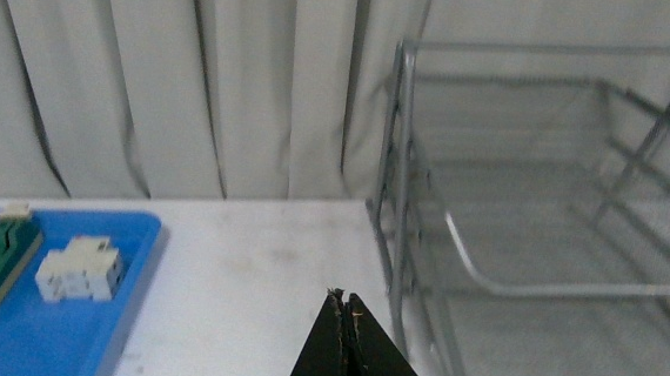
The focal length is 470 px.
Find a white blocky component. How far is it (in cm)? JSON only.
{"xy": [80, 272], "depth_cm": 49.3}
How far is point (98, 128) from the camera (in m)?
0.602
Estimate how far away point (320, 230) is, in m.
0.628
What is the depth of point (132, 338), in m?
0.466
